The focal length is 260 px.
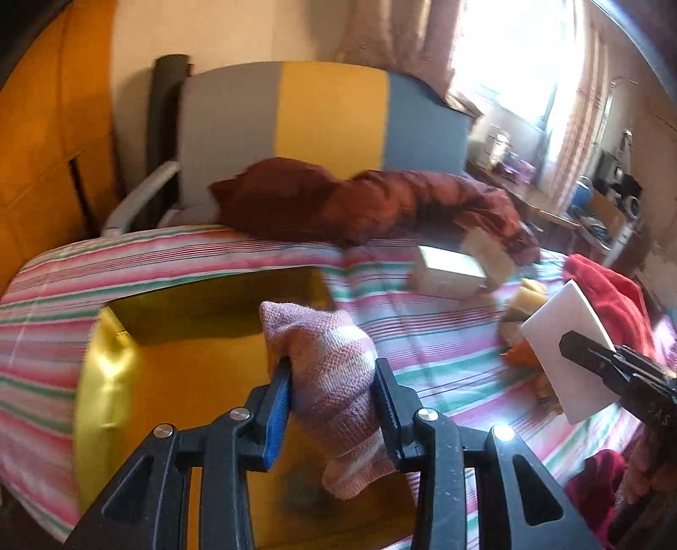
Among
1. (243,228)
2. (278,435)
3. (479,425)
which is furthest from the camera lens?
(243,228)

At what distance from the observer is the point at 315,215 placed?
0.349 metres

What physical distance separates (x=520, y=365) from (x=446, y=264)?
17.7cm

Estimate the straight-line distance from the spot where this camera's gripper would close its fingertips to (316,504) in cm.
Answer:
14.5

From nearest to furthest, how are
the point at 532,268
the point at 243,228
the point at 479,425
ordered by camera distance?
the point at 479,425
the point at 243,228
the point at 532,268

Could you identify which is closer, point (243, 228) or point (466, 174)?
point (243, 228)

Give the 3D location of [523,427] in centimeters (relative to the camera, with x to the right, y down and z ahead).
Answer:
(22.6, 15.6, 21.6)

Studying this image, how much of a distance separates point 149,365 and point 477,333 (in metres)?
0.411

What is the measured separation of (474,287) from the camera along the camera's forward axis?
0.343 metres

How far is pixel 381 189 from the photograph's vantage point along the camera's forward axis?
1.173 feet

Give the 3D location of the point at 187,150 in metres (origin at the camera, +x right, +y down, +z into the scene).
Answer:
(-0.510, -0.511, 0.705)

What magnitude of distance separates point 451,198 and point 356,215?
0.674 feet

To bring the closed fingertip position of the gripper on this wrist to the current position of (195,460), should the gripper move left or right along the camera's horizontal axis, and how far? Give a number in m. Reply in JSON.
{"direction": "left", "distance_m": 0.041}

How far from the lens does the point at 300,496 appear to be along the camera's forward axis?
16.9 centimetres

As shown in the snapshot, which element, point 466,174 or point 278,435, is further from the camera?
point 466,174

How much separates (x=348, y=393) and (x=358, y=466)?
0.120 feet

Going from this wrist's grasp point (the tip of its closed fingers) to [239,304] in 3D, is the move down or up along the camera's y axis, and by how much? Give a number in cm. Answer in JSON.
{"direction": "up", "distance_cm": 2.5}

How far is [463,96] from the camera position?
0.677m

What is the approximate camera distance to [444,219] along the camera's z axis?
43.4 centimetres

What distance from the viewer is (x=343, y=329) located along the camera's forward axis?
0.113 metres

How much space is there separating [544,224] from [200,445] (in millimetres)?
1443

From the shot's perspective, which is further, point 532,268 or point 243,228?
point 532,268

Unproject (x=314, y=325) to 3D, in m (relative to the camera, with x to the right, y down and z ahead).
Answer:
(-0.008, 0.013, 0.116)

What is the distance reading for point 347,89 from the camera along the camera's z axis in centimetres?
66.7

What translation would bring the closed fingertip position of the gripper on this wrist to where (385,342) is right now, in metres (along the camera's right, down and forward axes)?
(0.060, 0.018, 0.156)

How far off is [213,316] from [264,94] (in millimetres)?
780

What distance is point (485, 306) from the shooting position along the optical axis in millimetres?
355
